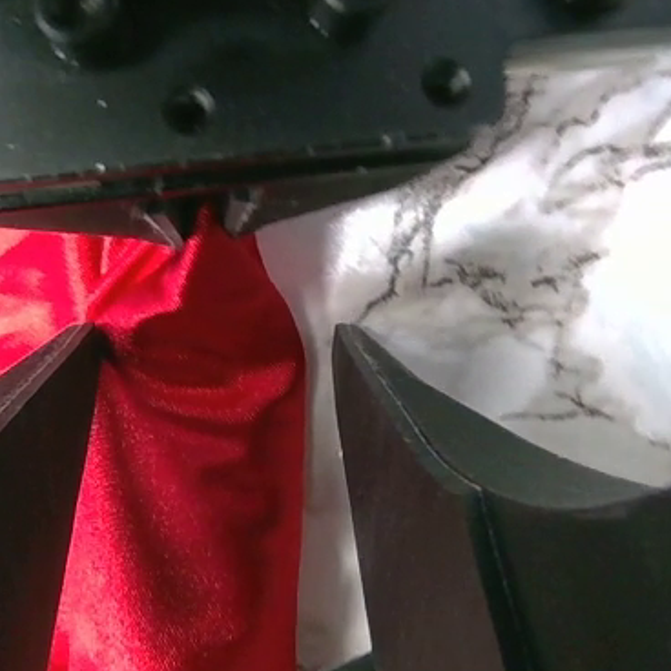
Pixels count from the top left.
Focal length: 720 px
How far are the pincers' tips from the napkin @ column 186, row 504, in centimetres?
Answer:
That's about 4.0 centimetres.
